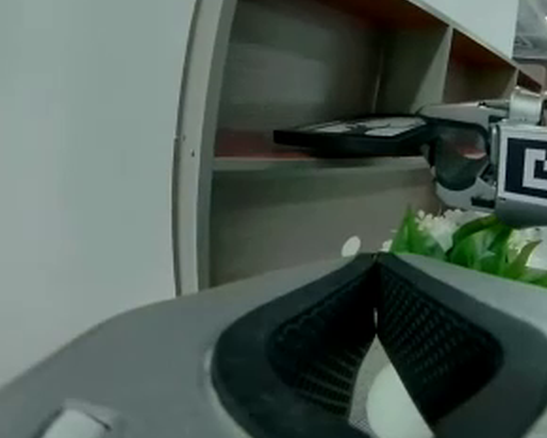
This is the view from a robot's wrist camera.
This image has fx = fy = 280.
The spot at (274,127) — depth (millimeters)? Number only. 399
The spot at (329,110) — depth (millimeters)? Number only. 422
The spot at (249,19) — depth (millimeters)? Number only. 314
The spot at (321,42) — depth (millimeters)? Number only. 363
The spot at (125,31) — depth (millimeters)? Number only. 283
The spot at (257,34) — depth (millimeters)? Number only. 327
